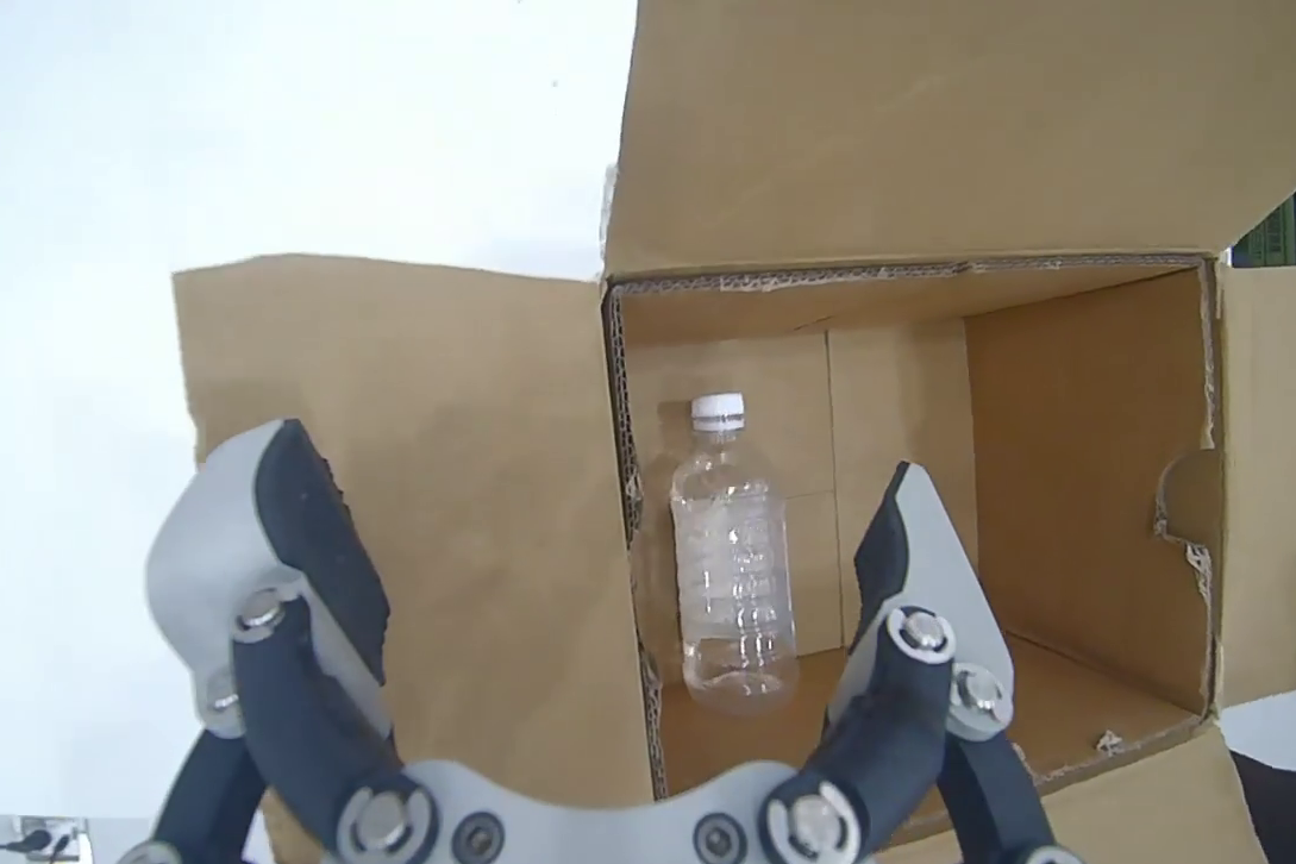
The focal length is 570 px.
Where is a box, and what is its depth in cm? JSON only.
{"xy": [955, 108], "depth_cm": 16.2}
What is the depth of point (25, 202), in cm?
29.1
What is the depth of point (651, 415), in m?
0.362
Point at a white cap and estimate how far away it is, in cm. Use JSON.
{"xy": [722, 409], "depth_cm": 32.6}
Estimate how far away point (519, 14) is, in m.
0.338
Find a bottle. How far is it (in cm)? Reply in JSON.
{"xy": [727, 506], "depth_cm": 32.6}
